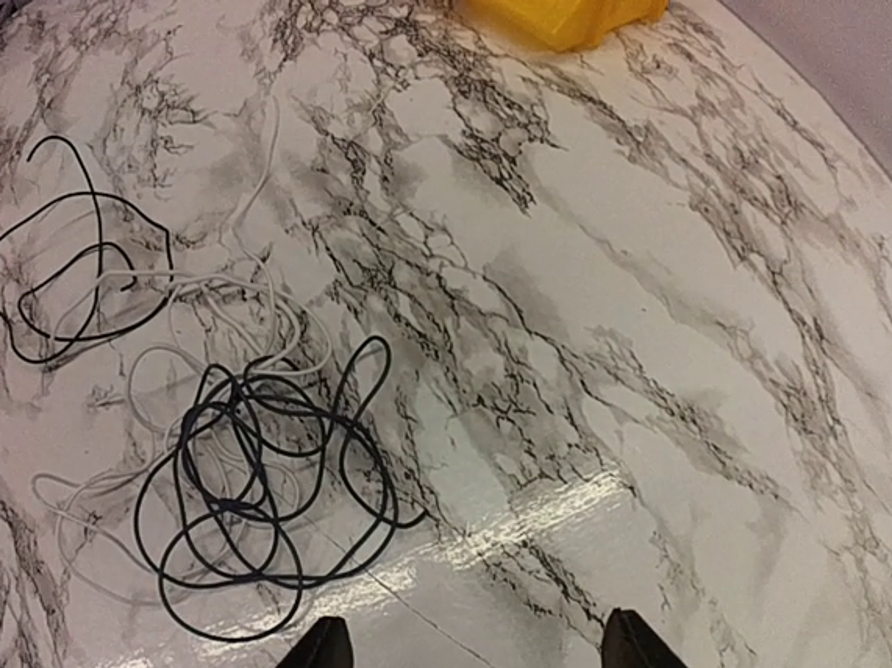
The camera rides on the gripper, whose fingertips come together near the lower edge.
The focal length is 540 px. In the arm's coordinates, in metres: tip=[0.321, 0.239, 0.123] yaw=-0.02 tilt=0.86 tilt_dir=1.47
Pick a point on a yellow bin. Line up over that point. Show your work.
Yellow bin: at (561, 24)
Spot straight below the gripper: (451, 616)
Gap right in the image ≈ 0.064 m
Gap up in the image ≈ 0.327 m
Image right, in the arm's axes = (cos(yaw), sin(yaw)) = (cos(-0.02), sin(-0.02)) = (1.000, -0.020)
Image up, in the arm's axes = (-sin(yaw), cos(yaw)) = (0.020, 1.000)
Move = gap right × image right + gap up × image up = 0.064 × (1.000, -0.020) + 0.327 × (0.020, 1.000) = (0.071, 0.326) m
Goal = tip + move = (0.321, 0.239) + (0.071, 0.326) = (0.392, 0.565) m
Distance to move = √(0.071² + 0.326²) = 0.334 m
Lined up to begin with (within 0.02 m)? 0.334 ≥ 0.02, so no
